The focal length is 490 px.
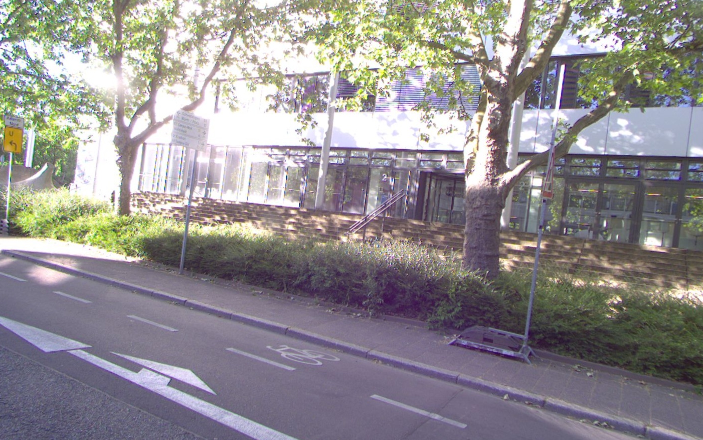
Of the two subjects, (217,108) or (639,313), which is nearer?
(639,313)

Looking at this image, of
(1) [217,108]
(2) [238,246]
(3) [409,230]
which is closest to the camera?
(2) [238,246]

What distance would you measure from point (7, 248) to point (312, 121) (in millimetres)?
8217

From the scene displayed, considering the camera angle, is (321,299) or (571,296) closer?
(571,296)

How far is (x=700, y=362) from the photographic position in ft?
22.2

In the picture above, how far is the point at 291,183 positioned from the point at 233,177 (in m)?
10.7

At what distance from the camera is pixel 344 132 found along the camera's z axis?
24592 mm

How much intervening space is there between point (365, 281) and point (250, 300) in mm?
2227

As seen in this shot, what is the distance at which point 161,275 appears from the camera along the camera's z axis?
10.8m

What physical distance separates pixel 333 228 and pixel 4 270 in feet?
35.4

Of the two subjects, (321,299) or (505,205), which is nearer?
(505,205)

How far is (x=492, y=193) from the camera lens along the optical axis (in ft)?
28.5

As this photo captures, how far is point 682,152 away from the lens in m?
17.9

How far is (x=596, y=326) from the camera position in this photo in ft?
24.2

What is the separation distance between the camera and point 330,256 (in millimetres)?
9661

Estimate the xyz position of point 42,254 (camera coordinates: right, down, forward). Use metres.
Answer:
(-7.53, 0.81, 11.72)

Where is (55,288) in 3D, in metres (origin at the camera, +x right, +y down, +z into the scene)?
(-5.01, 1.12, 8.15)

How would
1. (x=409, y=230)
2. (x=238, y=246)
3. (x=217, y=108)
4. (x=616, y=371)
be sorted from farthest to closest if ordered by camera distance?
(x=217, y=108), (x=409, y=230), (x=238, y=246), (x=616, y=371)

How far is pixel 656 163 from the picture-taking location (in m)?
22.2

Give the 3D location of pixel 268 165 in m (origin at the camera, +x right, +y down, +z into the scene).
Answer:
(-4.88, -3.07, 28.67)

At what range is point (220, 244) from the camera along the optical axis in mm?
11599

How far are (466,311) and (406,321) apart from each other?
3.36ft

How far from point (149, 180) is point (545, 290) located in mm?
29869
